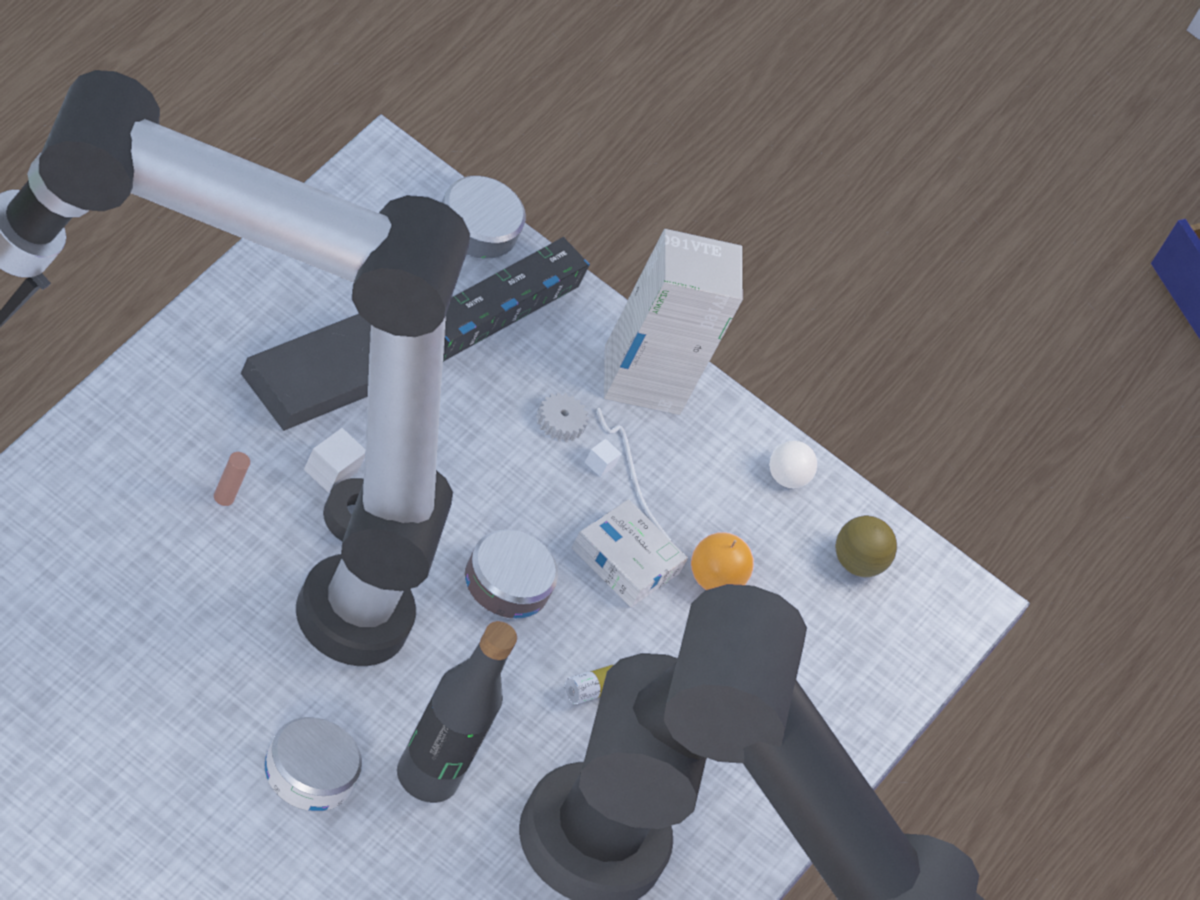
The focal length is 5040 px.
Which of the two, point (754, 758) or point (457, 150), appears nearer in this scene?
point (754, 758)

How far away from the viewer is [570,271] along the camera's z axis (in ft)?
16.469

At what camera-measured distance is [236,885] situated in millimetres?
4506

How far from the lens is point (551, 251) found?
5.028 m

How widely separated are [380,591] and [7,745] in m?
0.374

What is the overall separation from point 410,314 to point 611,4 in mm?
2059

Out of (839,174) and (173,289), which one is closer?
(173,289)

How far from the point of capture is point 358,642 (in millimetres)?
4666

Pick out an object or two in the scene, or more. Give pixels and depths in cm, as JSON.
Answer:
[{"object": "can", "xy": [313, 764], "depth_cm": 456.8}]

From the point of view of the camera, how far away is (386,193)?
5.058 metres

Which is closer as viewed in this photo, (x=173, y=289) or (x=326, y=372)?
(x=326, y=372)

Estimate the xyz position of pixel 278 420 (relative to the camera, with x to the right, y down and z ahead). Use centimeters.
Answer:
(-30.8, -2.8, 483.3)

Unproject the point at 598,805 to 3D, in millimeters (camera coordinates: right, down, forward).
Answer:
(-1, 318, 4514)

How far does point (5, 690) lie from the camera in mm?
4554

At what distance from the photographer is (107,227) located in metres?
5.855

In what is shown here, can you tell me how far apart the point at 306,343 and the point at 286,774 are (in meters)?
0.508

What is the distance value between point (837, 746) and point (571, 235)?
1745 mm

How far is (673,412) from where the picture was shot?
5000mm
